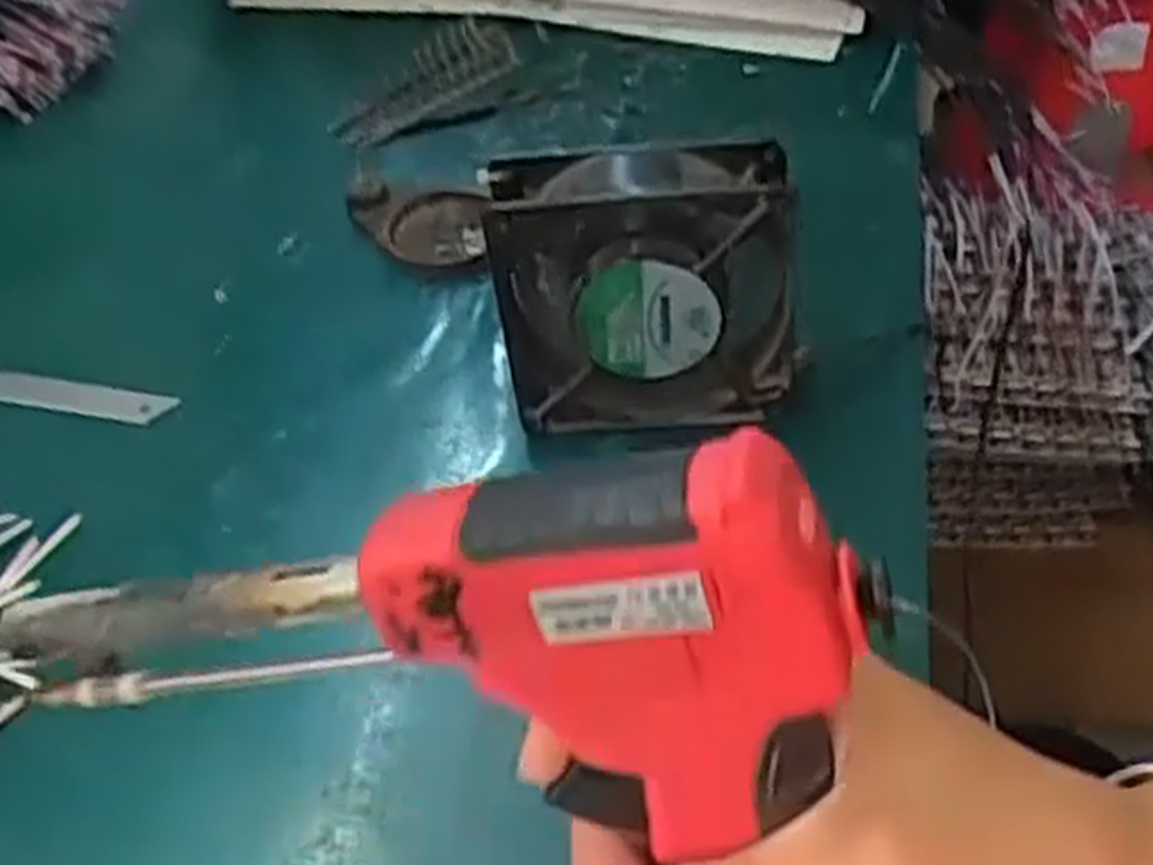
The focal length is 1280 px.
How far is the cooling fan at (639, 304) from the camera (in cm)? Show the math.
Opposite edges: (493, 286), (792, 286)
Real span ≈ 12.6 cm
Span in the image = 792 − 493 = 299 px
Depth = focal length × real span / span in the image = 1280 × 12.6 / 299 = 53.9 cm
